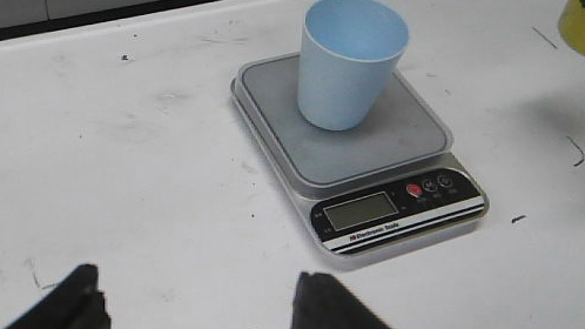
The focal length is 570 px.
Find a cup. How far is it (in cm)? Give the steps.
Location: (355, 38)
Edges: (302, 41), (385, 82)
Size in the image = √((385 - 302)² + (82 - 41)²) = 93 px
Actual size ≈ 6.7 cm
Depth = focal length · actual size / size in the image = 570 · 6.7 / 93 = 41.1 cm
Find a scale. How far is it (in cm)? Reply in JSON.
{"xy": [378, 189], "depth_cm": 44.6}
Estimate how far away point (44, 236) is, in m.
0.428
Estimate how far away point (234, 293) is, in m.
0.409
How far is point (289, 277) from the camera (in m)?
0.419
